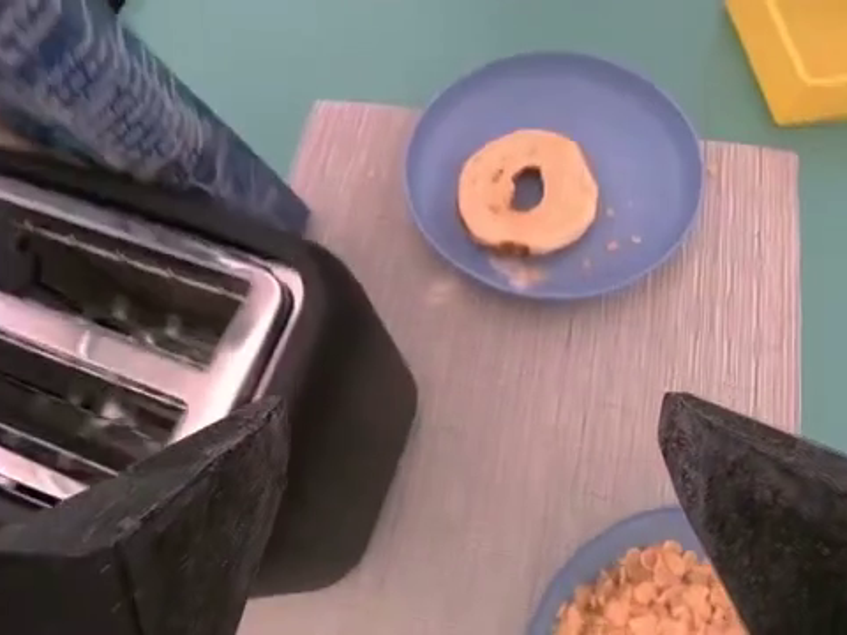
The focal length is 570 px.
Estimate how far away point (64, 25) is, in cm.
18.0
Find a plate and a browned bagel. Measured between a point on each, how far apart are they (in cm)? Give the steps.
Plate: pixel (567, 94), depth ≈ 41.6 cm
Browned bagel: pixel (528, 231), depth ≈ 36.5 cm
Gap in the image plane ≈ 11.5 cm
Depth gap = 41.6 − 36.5 = 5.1 cm
Total distance = √(gap in the image plane² + depth gap²) = √(11.5² + 5.1²) = 12.6 cm
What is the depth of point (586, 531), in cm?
32.3
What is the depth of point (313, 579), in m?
0.265
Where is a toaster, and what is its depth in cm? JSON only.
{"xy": [159, 283], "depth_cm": 23.4}
